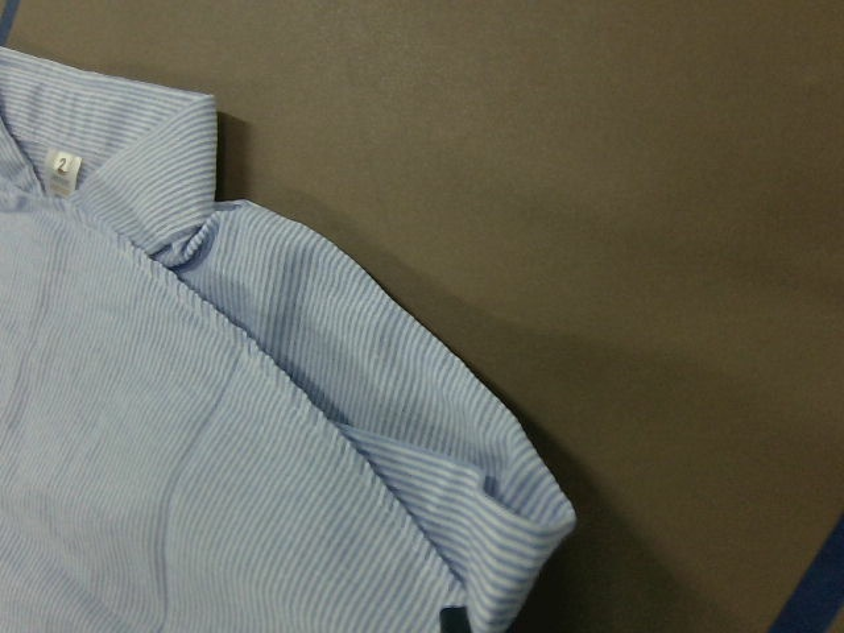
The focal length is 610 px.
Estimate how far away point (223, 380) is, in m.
0.208
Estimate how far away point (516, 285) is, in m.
0.185
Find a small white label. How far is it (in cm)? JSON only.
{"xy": [62, 165], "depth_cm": 25.8}
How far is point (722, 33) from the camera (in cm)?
16.4
